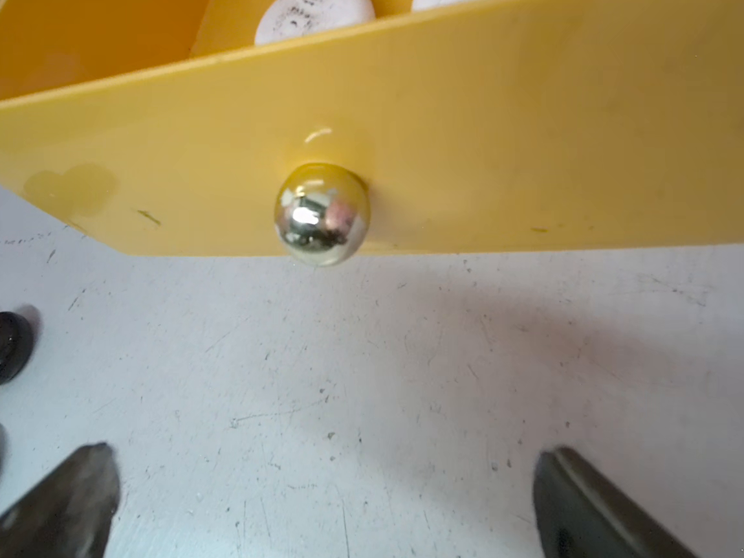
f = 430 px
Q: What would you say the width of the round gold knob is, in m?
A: 0.022 meters
